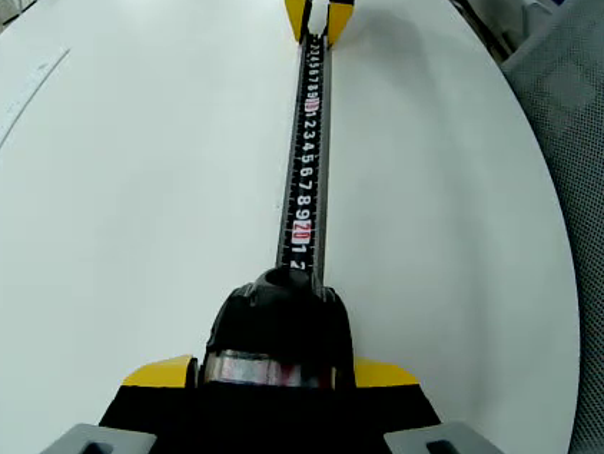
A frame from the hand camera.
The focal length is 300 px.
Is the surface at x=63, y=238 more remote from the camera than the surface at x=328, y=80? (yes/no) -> no
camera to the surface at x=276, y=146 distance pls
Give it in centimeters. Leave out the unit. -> 20.3
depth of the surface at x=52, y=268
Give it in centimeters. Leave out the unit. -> 16.4
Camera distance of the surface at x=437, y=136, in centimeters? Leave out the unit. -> 20.9
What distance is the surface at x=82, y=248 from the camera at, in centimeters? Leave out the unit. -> 17.1
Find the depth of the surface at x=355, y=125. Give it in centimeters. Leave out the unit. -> 21.2
